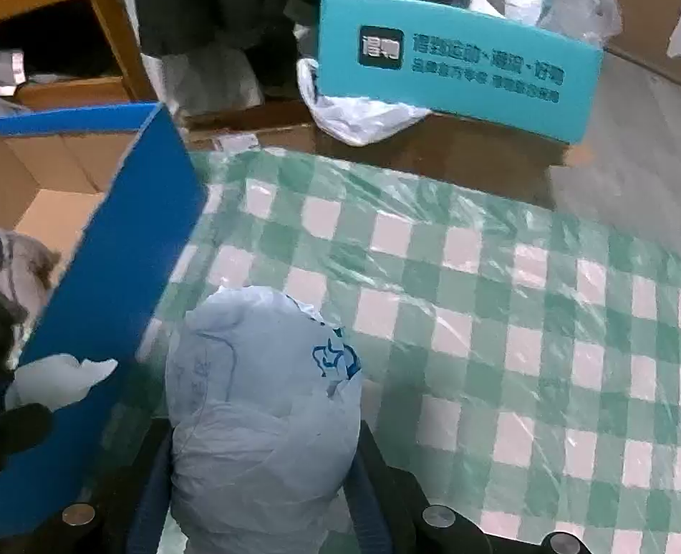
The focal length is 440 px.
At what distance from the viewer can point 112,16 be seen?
2.109 feet

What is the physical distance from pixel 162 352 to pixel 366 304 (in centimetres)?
15.3

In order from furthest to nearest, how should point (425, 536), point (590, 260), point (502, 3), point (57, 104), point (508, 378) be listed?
point (57, 104) > point (502, 3) > point (590, 260) > point (508, 378) > point (425, 536)

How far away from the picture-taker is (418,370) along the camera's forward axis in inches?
12.10

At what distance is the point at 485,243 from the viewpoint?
349mm

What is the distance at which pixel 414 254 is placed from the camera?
348 millimetres

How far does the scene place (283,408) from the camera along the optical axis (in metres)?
0.09

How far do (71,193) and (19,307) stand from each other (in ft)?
0.53

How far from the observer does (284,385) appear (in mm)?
93

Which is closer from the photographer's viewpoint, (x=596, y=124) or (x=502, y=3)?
(x=502, y=3)

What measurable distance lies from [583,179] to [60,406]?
3.496 ft

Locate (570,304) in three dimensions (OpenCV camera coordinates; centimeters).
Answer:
(19.1, 1.8, 32.8)

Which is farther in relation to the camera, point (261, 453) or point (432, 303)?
point (432, 303)

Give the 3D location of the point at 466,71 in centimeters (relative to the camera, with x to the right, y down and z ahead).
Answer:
(15.7, -24.3, 47.2)

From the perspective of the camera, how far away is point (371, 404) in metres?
0.29

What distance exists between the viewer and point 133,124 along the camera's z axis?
0.963 feet

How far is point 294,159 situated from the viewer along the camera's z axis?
0.38 metres

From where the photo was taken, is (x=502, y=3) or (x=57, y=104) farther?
(x=57, y=104)

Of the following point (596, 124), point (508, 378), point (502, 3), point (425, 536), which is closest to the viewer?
point (425, 536)

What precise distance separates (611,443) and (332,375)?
29.7cm

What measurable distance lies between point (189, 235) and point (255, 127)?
0.48m

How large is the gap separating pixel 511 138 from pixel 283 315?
53.8 cm

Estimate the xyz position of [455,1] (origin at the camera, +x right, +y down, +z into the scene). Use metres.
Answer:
(0.152, -0.327, 0.444)
